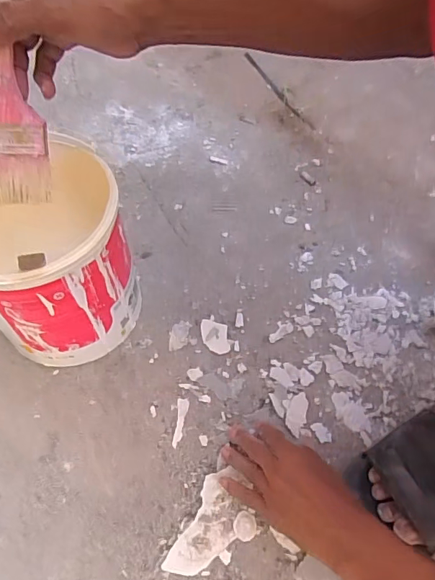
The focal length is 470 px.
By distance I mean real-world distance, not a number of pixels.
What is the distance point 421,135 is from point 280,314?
0.435 meters

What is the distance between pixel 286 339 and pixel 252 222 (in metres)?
0.200

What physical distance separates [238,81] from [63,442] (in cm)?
68.2

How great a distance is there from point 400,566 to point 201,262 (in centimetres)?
42.2

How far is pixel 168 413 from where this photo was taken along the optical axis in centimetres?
52.4

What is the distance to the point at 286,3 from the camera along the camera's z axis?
369 mm

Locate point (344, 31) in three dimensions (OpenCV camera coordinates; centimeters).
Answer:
(9.9, -19.9, 38.3)

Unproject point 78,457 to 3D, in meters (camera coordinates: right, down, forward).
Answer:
(-0.151, 0.183, 0.495)

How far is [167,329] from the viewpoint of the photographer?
1.911ft

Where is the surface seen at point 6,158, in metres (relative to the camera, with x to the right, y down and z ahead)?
(-0.178, -0.110, 0.406)

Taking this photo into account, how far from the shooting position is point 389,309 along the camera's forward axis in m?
0.606

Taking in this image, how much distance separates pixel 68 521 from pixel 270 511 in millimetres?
211

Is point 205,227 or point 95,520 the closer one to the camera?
point 95,520

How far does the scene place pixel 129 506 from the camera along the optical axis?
47.0 centimetres

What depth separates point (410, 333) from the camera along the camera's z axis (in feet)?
1.919

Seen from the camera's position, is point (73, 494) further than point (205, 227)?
No

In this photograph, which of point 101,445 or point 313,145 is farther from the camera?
point 313,145

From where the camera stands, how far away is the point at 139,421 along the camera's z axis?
521mm

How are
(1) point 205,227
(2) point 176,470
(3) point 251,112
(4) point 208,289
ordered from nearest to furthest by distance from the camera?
(2) point 176,470, (4) point 208,289, (1) point 205,227, (3) point 251,112

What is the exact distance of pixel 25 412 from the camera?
0.528 meters

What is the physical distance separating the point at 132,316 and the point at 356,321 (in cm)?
28.2

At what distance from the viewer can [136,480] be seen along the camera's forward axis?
0.483 meters

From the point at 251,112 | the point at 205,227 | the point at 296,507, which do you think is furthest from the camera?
the point at 251,112
